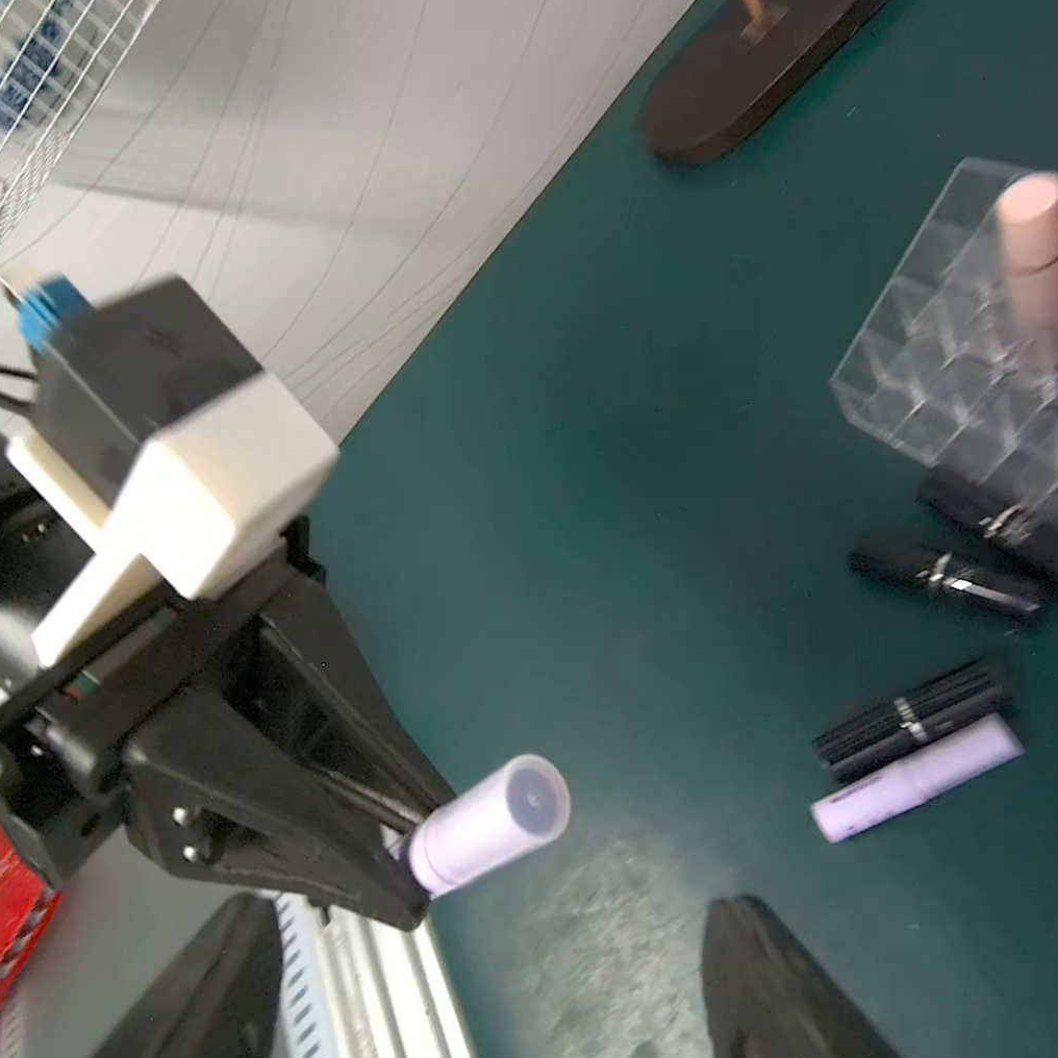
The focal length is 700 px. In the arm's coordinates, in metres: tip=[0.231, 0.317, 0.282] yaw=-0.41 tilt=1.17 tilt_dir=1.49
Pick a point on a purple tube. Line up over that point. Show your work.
Purple tube: pixel (512, 812)
Where the gripper would land: (901, 1013)
Gap right in the image ≈ -0.024 m
Gap up in the image ≈ 0.028 m
Image right, in the arm's axes = (cos(yaw), sin(yaw)) = (cos(-0.41), sin(-0.41)) = (0.917, -0.399)
Image up, in the arm's axes = (-sin(yaw), cos(yaw)) = (0.399, 0.917)
Move = gap right × image right + gap up × image up = -0.024 × (0.917, -0.399) + 0.028 × (0.399, 0.917) = (-0.011, 0.035) m
New position = tip + move = (0.231, 0.317) + (-0.011, 0.035) = (0.220, 0.352) m
Distance to move = √((-0.011)² + 0.035²) = 0.037 m
Lined up before the move (within 0.02 m)? 0.037 ≥ 0.02, so no
